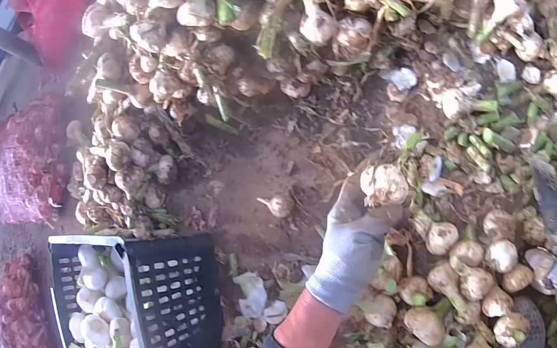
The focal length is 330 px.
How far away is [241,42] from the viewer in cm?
49.2

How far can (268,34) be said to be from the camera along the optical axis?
0.420m

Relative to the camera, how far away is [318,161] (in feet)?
1.784

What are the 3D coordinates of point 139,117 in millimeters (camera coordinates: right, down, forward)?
(-282, -109, 604)

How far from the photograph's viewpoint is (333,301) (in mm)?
327

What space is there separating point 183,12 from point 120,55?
0.582 feet

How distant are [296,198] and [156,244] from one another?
244mm

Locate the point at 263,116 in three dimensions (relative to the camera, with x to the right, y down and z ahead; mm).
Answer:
(-30, -105, 600)

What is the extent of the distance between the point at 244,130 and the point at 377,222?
1.155ft

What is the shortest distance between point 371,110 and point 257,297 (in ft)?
1.212

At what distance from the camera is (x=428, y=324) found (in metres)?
0.397

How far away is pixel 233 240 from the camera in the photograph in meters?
0.597

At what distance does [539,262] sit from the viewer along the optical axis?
28.3 centimetres

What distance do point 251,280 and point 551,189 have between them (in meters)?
0.478

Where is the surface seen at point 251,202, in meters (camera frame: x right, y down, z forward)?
(-0.049, 0.050, 0.590)

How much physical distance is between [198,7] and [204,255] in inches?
16.32

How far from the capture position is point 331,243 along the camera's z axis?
1.131 ft

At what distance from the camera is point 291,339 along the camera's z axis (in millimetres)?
319
